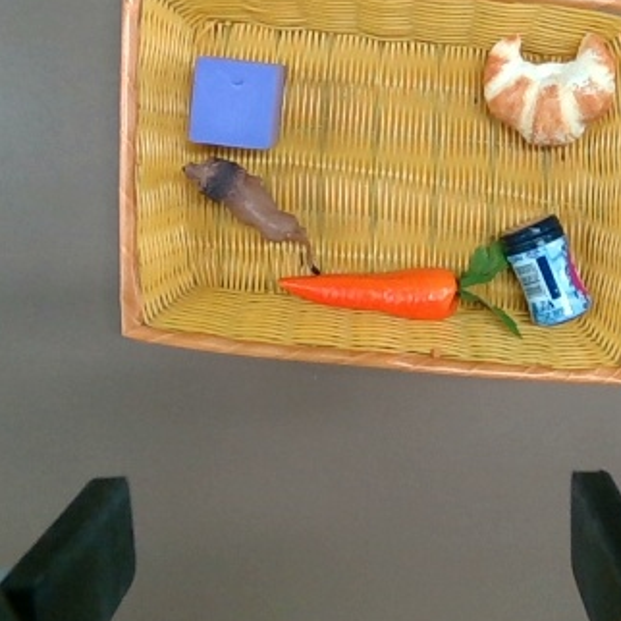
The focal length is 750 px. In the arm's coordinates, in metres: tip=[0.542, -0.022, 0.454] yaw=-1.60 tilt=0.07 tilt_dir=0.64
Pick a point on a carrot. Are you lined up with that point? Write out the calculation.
Carrot: pixel (413, 292)
Going straight down, the gripper lands at: (410, 253)
Gap right in the picture ≈ 0.004 m
Gap up in the picture ≈ -0.028 m
Picture right, in the arm's axes = (cos(yaw), sin(yaw)) = (cos(-1.60), sin(-1.60)) = (-0.029, -1.000)
Picture up, in the arm's axes = (-sin(yaw), cos(yaw)) = (1.000, -0.029)
Move = gap right × picture right + gap up × picture up = 0.004 × (-0.029, -1.000) + (-0.028) × (1.000, -0.029) = (-0.028, -0.003) m
New position = tip + move = (0.542, -0.022) + (-0.028, -0.003) = (0.514, -0.025) m
Distance to move = √((-0.028)² + (-0.003)²) = 0.028 m
Lined up (within 0.02 m)? 0.028 ≥ 0.02, so no
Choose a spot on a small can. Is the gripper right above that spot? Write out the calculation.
Small can: pixel (539, 249)
Going straight down, the gripper lands at: (410, 253)
Gap right in the picture ≈ 0.099 m
Gap up in the picture ≈ 0.007 m
Picture right, in the arm's axes = (cos(yaw), sin(yaw)) = (cos(-1.60), sin(-1.60)) = (-0.029, -1.000)
Picture up, in the arm's axes = (-sin(yaw), cos(yaw)) = (1.000, -0.029)
Move = gap right × picture right + gap up × picture up = 0.099 × (-0.029, -1.000) + 0.007 × (1.000, -0.029) = (0.004, -0.099) m
New position = tip + move = (0.542, -0.022) + (0.004, -0.099) = (0.546, -0.121) m
Distance to move = √(0.004² + (-0.099)²) = 0.099 m
Lined up (within 0.02 m)? 0.099 ≥ 0.02, so no
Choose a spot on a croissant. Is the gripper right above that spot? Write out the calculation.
Croissant: pixel (550, 103)
Going straight down, the gripper lands at: (410, 253)
Gap right in the picture ≈ 0.107 m
Gap up in the picture ≈ 0.116 m
Picture right, in the arm's axes = (cos(yaw), sin(yaw)) = (cos(-1.60), sin(-1.60)) = (-0.029, -1.000)
Picture up, in the arm's axes = (-sin(yaw), cos(yaw)) = (1.000, -0.029)
Move = gap right × picture right + gap up × picture up = 0.107 × (-0.029, -1.000) + 0.116 × (1.000, -0.029) = (0.113, -0.110) m
New position = tip + move = (0.542, -0.022) + (0.113, -0.110) = (0.655, -0.132) m
Distance to move = √(0.113² + (-0.110)²) = 0.158 m
Lined up (within 0.02 m)? 0.158 ≥ 0.02, so no
